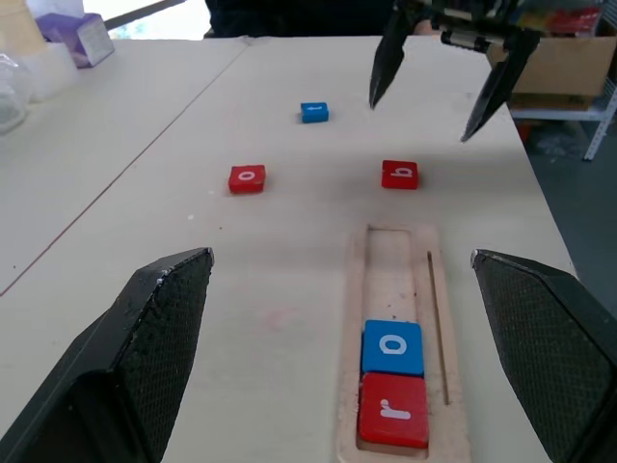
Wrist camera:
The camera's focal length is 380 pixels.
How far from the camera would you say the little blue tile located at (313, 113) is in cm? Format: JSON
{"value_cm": 40.5}
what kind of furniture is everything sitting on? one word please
table
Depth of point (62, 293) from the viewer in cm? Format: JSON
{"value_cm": 24.3}
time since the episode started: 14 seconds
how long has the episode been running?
it's been running for 14 seconds.
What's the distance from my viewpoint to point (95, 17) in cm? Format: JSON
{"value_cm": 60.5}
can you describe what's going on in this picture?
a pale tabletop has some small red and blue blocks scattered on it, and a light wooden tray holds two more of them. dark gripper fingers reach in from the left and right edges, and another black gripper hangs over the far side. there's a cardboard box on a shelf in the background.
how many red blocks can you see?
there are three red blocks.
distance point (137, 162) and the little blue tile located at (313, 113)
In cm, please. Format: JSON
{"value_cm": 18.6}
